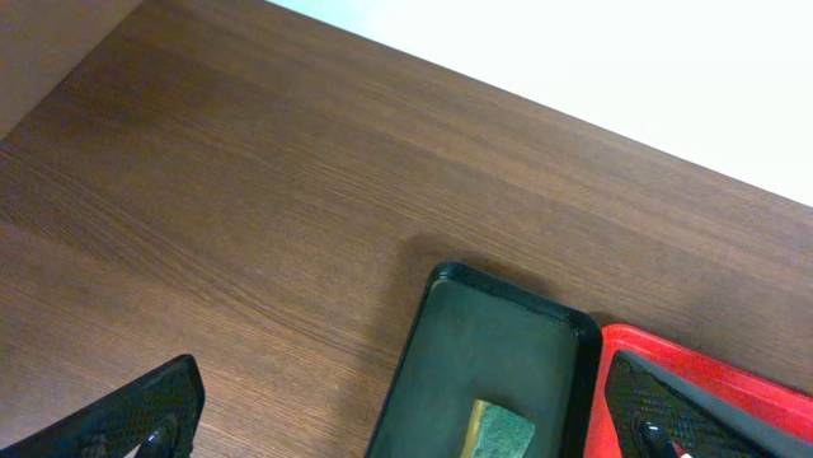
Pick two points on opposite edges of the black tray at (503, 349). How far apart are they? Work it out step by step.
Real size ≈ 18.9 cm
Edge pixels: (402, 356), (587, 422)
Size in pixels = sqrt((587 - 402)^2 + (422 - 356)^2) = 196 px
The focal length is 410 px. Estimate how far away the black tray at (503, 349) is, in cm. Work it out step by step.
Depth = focal length * real size / size in pixels = 410 * 18.9 / 196 = 39.5 cm
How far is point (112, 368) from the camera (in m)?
0.384
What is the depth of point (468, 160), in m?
0.538
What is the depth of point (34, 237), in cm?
42.3
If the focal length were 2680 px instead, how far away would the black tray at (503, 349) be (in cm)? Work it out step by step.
Depth = focal length * real size / size in pixels = 2680 * 18.9 / 196 = 258.4 cm
